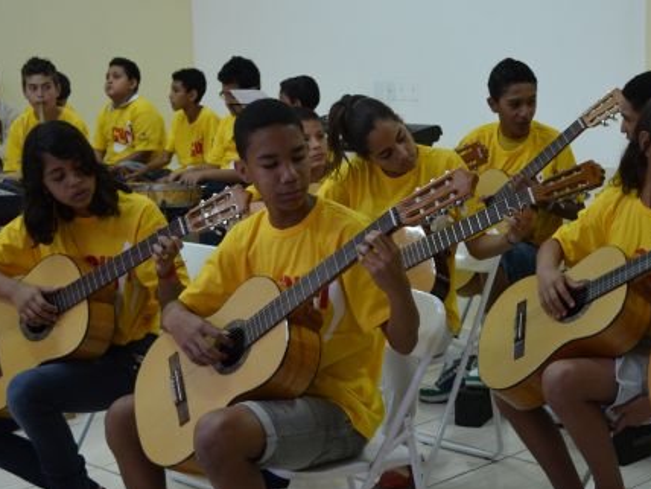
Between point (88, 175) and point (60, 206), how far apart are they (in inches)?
5.2

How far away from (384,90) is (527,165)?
3.57 m

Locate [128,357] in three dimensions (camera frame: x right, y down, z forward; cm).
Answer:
(-49, 28, 287)

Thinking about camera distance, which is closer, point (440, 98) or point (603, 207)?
point (603, 207)

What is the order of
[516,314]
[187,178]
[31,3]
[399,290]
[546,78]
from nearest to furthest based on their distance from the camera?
[399,290], [516,314], [187,178], [546,78], [31,3]

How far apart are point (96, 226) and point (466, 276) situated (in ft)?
4.39

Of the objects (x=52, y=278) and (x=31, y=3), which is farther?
(x=31, y=3)

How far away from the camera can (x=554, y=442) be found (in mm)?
2639

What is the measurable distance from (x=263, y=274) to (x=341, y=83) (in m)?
5.05

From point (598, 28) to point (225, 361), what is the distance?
4006 mm

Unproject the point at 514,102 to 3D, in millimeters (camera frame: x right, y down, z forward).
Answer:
(662, -494, 4010)

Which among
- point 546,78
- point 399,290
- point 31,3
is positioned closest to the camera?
point 399,290

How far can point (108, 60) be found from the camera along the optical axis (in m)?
8.58

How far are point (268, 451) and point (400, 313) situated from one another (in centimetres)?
38

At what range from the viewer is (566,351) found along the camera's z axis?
2.51 metres

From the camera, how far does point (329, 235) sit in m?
2.46

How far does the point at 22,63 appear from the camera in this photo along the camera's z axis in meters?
8.24

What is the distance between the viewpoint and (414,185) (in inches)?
133

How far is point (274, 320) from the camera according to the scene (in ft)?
7.74

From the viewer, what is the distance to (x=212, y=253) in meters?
2.80

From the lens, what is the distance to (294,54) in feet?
25.5

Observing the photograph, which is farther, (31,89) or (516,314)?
(31,89)

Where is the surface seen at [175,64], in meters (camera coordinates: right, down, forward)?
(-1.16, -1.39, 8.90)
